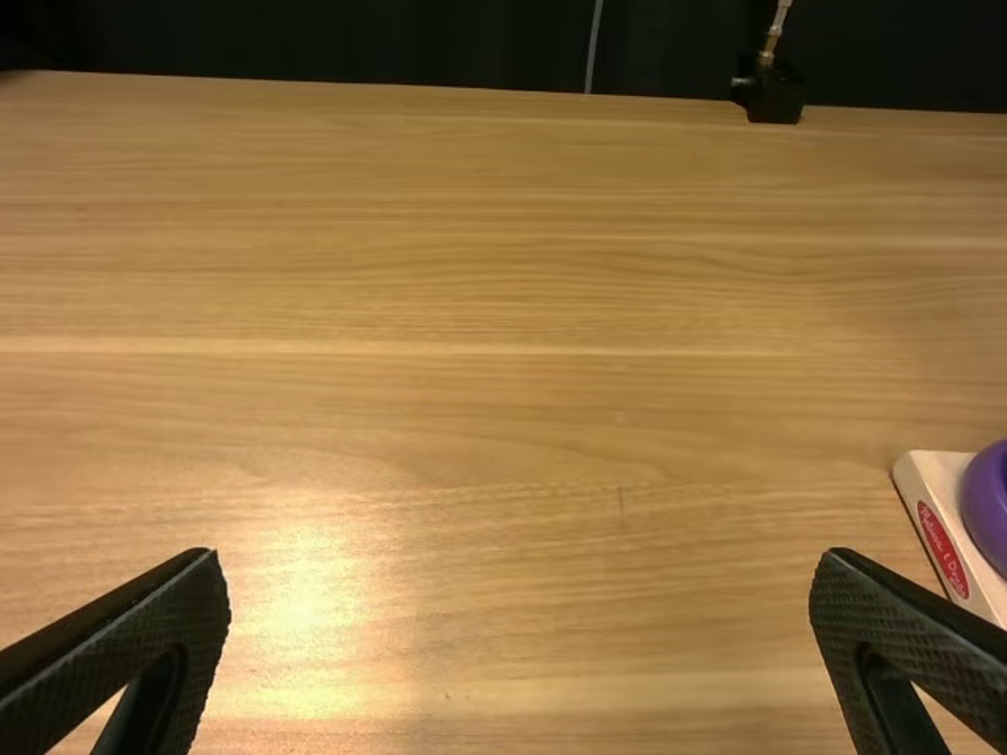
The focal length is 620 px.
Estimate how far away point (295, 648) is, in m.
0.200
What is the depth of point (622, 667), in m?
0.202
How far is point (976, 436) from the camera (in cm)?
28.6
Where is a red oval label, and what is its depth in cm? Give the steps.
Pixel: (946, 557)
Endpoints: (918, 501), (966, 598)
Span in pixels = sqrt((966 - 918)^2 + (598 - 501)^2) = 108 px
Physical span ≈ 3.9 cm
Depth = focal length * physical span / span in pixels = 620 * 3.9 / 108 = 22.4 cm
